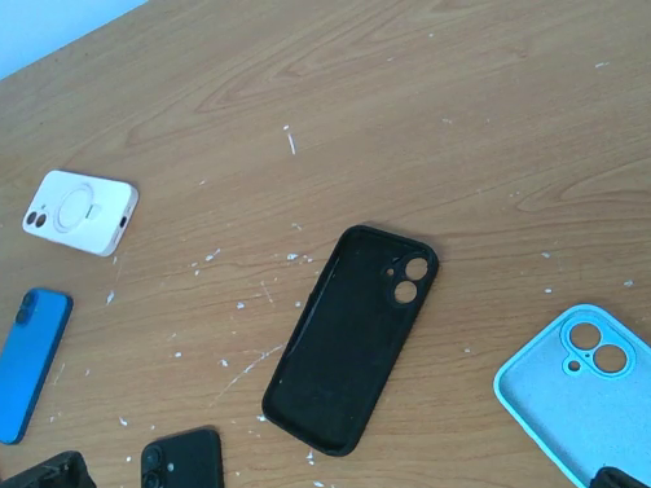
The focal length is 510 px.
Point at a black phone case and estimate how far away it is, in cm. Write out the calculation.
Position in the image: (350, 335)
Opposite edges: (301, 439), (395, 236)
Size in the image = √((395 - 301)² + (439 - 236)²) = 224 px
Actual size ≈ 15.1 cm
Depth = focal length · actual size / size in the image = 510 · 15.1 / 224 = 34.4 cm
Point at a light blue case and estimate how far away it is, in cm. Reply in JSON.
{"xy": [639, 420], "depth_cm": 26.0}
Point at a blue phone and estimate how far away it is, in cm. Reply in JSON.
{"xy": [42, 317], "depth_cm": 48.9}
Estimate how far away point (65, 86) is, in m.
0.621
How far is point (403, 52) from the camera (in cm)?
40.6
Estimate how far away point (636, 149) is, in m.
0.304
